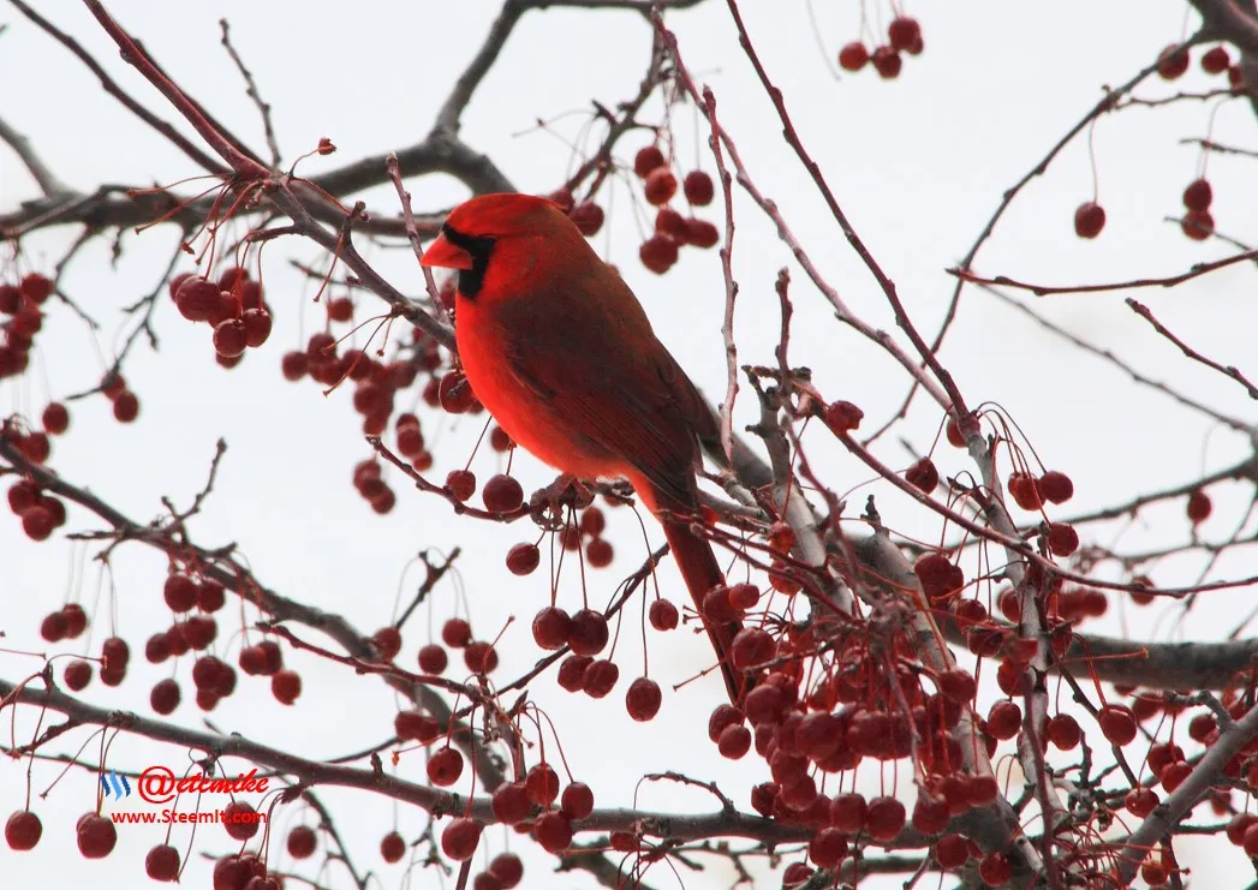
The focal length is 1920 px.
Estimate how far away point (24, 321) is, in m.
0.758
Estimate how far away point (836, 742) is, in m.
0.484
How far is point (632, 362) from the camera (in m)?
0.729
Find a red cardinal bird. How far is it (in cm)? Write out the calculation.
Position in the image: (582, 372)
Opposite edges: (469, 203), (747, 685)
Span in pixels = sqrt((747 - 469)^2 + (685 - 203)^2) = 556 px
True span ≈ 21.0 cm
Depth = focal length * true span / span in pixels = 1920 * 21.0 / 556 = 72.5 cm
